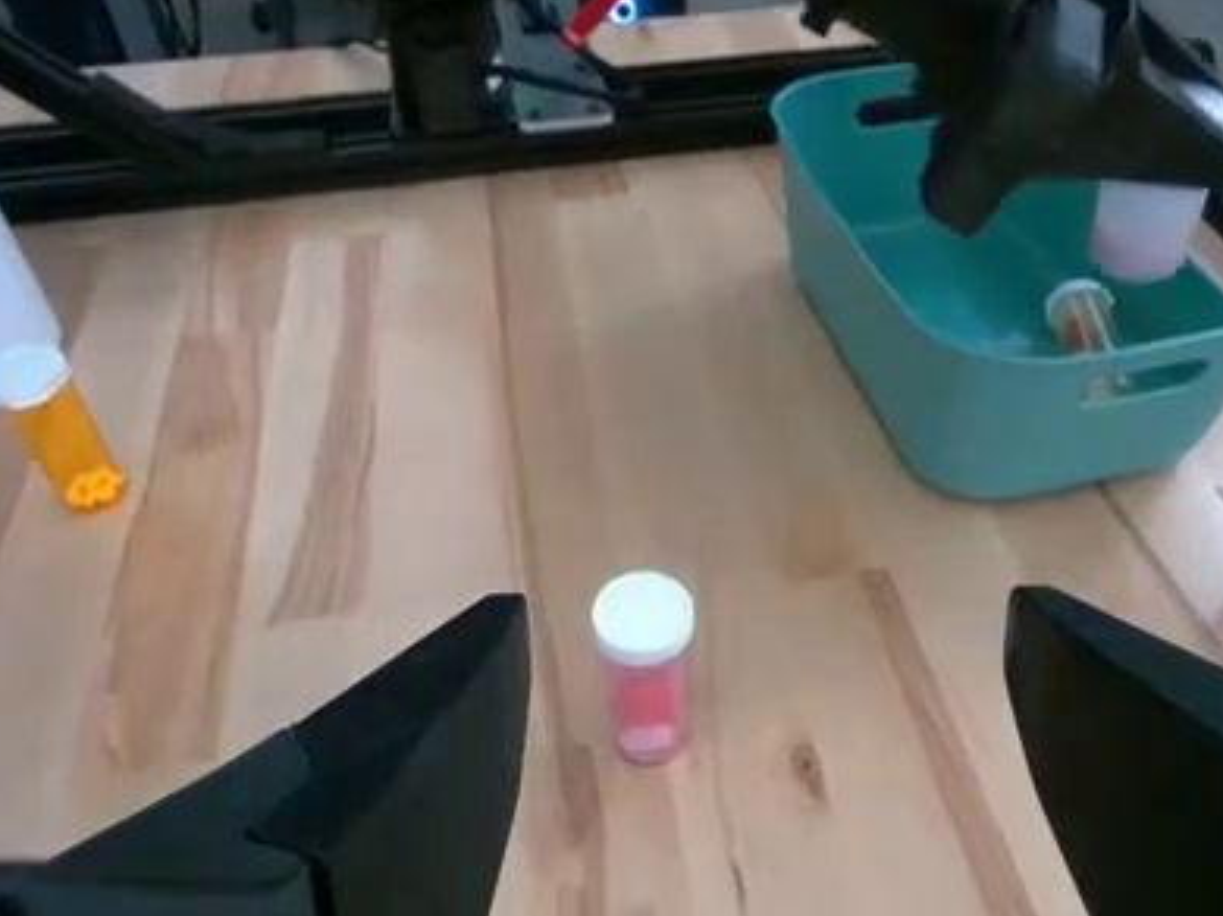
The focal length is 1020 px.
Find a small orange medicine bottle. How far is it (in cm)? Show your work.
Pixel: (26, 378)
Edge pixels: (10, 349), (112, 503)
Size in pixels = √((112 − 10)² + (503 − 349)²) = 185 px
Real size ≈ 6.4 cm
Distance from the camera = focal length × real size ÷ size in pixels = 1020 × 6.4 ÷ 185 = 35.3 cm
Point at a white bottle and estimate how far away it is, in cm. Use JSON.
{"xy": [1149, 214], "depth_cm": 34.2}
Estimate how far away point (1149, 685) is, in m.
0.085
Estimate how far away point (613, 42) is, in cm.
62.2
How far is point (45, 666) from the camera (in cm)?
32.1
